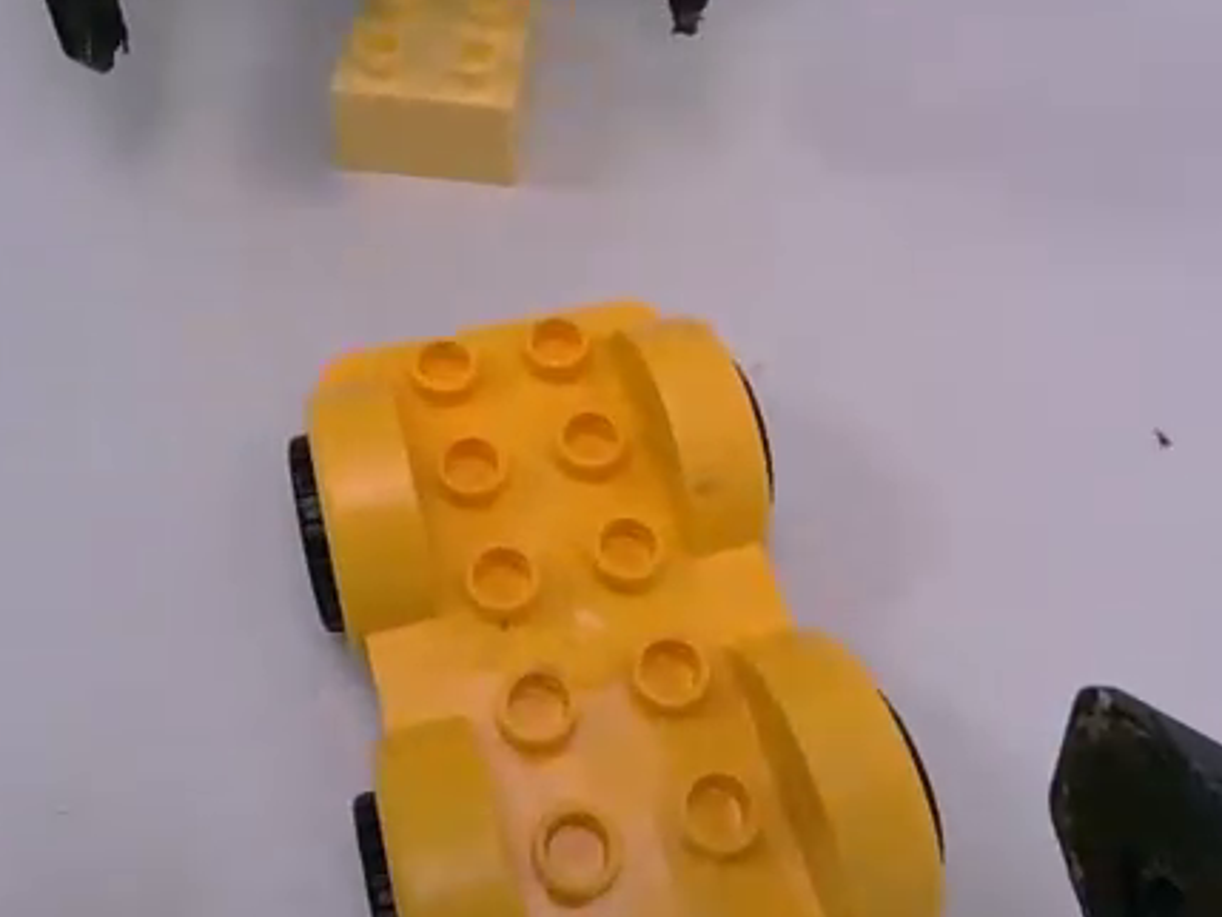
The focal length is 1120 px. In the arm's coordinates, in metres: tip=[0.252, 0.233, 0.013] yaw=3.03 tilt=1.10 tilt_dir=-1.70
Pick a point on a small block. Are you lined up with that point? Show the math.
Small block: at (437, 78)
Going straight down, the gripper lands at: (507, 825)
Offset right in the picture ~ -0.012 m
Offset up in the picture ~ 0.124 m
Picture right, in the arm's axes = (cos(yaw), sin(yaw)) = (cos(3.03), sin(3.03)) = (-0.994, 0.111)
Picture up, in the arm's axes = (-sin(yaw), cos(yaw)) = (-0.111, -0.994)
Move = offset right * picture right + offset up * picture up = -0.012 * (-0.994, 0.111) + 0.124 * (-0.111, -0.994) = (-0.002, -0.125) m
Target = tip + move = (0.252, 0.233) + (-0.002, -0.125) = (0.250, 0.108) m
Length of the move = sqrt((-0.002)**2 + (-0.125)**2) = 0.125 m
Lined up (within 0.02 m)? 0.125 >= 0.02, so no
